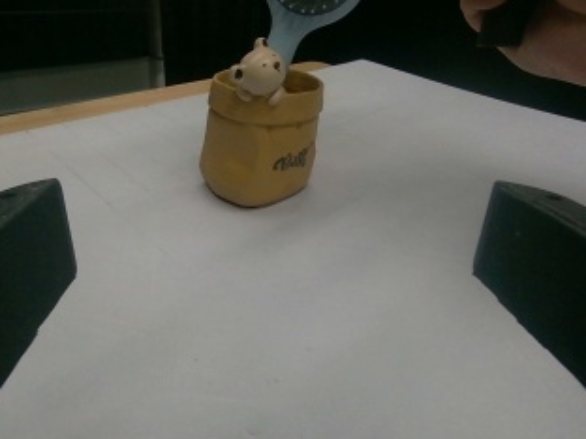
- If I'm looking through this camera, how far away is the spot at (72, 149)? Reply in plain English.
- The spot at (72, 149) sits about 324 mm away.
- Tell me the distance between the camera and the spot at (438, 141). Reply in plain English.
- Roughly 429 mm from the viewpoint.
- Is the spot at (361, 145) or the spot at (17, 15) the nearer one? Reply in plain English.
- I'd say the spot at (361, 145).
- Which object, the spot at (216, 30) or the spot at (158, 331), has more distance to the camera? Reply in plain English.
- The spot at (216, 30), by depth.
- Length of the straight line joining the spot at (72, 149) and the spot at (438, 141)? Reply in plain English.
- I get 348 mm.
